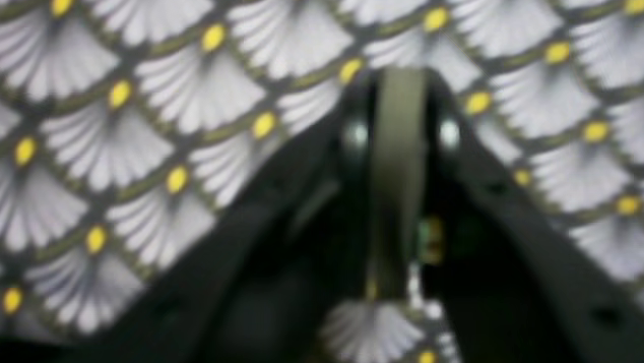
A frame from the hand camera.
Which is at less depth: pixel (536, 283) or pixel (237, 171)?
pixel (536, 283)
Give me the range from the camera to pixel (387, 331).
16.9 centimeters
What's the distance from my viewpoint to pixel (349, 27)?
15.2 centimeters
